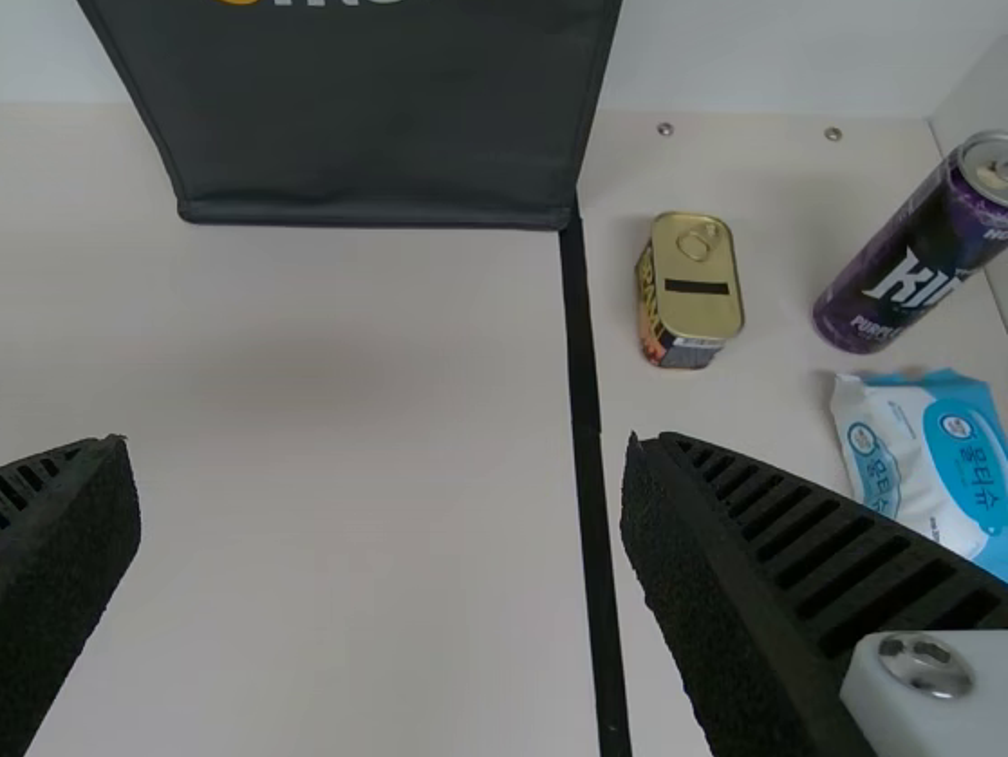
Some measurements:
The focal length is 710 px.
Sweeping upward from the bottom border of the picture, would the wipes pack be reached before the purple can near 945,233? Yes.
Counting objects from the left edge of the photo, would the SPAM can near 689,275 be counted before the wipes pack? Yes.
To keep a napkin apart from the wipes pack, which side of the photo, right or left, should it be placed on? Left.
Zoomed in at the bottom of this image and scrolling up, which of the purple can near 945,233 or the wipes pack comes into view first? The wipes pack.
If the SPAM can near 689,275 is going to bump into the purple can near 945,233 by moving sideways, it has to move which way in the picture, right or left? Right.
